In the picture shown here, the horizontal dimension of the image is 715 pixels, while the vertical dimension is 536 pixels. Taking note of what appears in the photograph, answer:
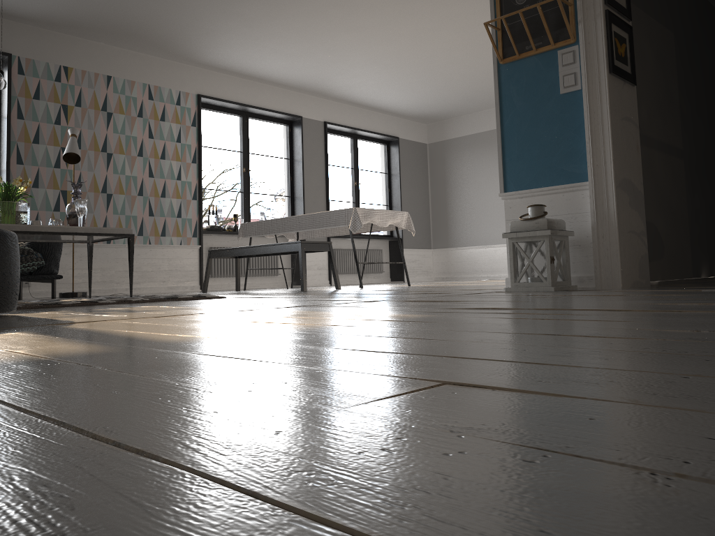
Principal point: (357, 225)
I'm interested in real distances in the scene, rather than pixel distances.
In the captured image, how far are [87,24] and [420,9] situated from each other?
3682 mm

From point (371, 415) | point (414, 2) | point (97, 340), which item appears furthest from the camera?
point (414, 2)

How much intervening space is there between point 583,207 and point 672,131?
2.63 metres

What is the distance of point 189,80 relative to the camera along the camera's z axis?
26.9 ft

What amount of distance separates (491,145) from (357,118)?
2.41 meters

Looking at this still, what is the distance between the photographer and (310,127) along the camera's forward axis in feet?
31.8

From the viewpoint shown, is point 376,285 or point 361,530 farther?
point 376,285

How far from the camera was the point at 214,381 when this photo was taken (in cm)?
67

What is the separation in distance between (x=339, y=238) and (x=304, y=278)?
4.50m

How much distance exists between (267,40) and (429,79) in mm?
2747

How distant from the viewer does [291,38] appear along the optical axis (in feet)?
24.4

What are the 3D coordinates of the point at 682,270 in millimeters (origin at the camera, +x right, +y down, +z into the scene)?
(2822, 388, 5364)

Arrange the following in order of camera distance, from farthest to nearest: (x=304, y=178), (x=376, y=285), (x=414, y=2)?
1. (x=304, y=178)
2. (x=376, y=285)
3. (x=414, y=2)

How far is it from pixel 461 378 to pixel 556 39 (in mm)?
3394

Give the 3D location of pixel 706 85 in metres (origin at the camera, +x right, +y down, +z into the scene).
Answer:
(3.63, -1.46, 6.41)

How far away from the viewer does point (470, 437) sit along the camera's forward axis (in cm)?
40

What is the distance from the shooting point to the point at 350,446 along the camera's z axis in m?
0.39

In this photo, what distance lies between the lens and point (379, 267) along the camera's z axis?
427 inches

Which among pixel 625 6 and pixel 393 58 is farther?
pixel 393 58

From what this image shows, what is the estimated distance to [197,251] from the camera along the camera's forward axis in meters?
8.08

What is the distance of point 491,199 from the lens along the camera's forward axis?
35.5ft

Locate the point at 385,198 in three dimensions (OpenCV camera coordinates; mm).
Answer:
(508, -502, 11376)

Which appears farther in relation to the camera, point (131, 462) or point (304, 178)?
point (304, 178)
